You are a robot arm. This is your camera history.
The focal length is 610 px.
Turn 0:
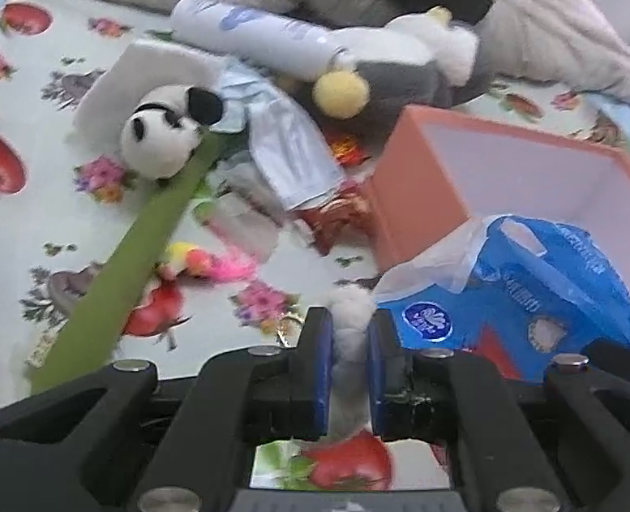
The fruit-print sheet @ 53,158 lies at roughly 20.3 in from the camera.
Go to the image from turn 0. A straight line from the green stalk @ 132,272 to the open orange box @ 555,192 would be 19.4 in long.
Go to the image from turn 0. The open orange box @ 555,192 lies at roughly 26.9 in from the camera.
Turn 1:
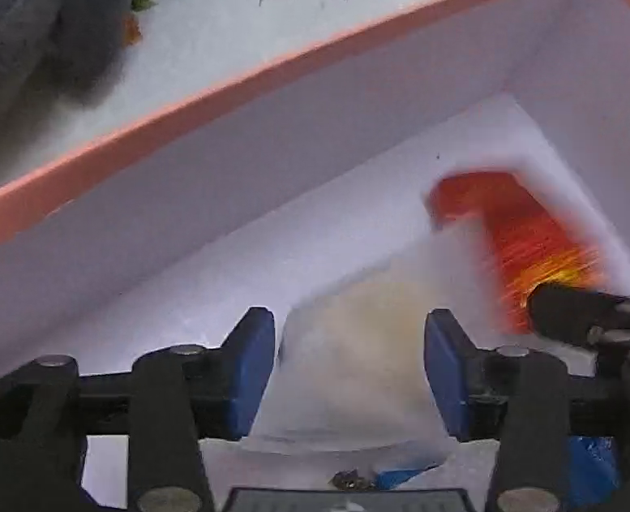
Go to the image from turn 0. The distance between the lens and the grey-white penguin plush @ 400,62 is 25.8 in.
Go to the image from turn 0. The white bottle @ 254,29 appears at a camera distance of 25.1 in.
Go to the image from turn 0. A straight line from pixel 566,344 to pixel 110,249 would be 14.6 in long.
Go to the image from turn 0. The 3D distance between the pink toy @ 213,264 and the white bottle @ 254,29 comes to 11.5 in.
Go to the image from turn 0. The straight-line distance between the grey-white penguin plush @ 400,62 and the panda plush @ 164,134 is 12.1 in.
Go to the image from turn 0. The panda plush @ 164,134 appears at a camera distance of 18.7 in.
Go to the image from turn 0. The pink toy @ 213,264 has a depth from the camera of 19.6 in.
